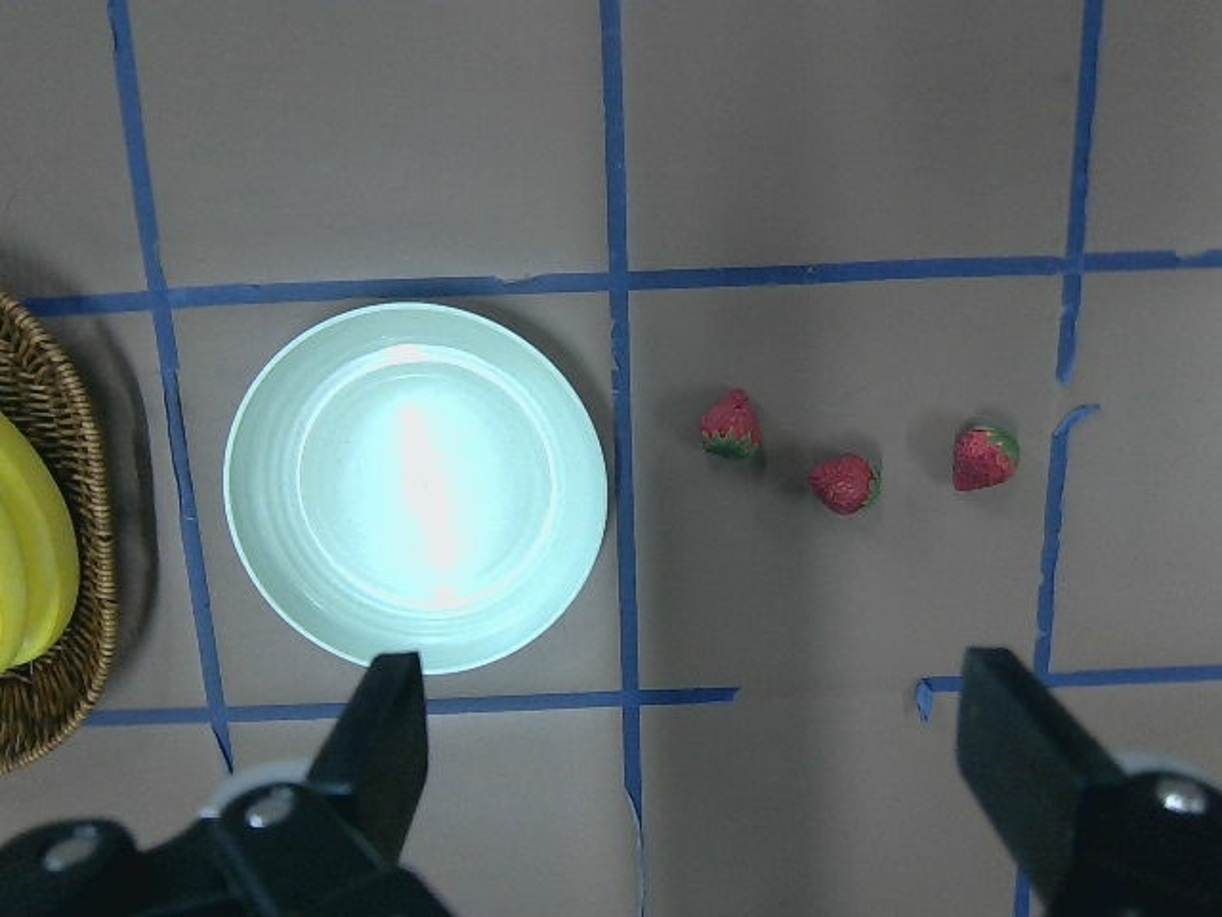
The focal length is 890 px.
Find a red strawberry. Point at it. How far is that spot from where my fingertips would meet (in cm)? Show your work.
Where the fingertips would meet: at (690, 672), depth ~ 15.9 cm
Red strawberry: at (986, 449), depth ~ 45.9 cm
Forward = object depth - fingertip depth = 45.9 - 15.9 = 30.0 cm
Right of the fingertips ~ 17.3 cm
Down from the fingertips ~ -4.2 cm
Distance = sqrt(forward**2 + right**2 + down**2) = sqrt(30.0**2 + 17.3**2 + (-4.2)**2) = 34.9 cm
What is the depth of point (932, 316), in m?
0.47
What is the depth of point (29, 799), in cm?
52.1
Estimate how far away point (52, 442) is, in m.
0.46
